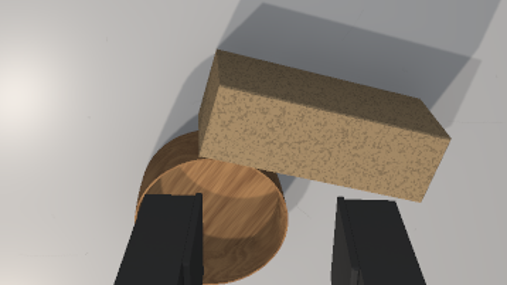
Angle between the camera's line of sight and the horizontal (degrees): 61 degrees
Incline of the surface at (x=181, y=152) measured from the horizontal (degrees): 89 degrees
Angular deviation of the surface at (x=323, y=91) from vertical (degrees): 0 degrees
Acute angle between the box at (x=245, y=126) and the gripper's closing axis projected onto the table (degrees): 15 degrees
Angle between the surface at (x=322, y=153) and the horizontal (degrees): 0 degrees
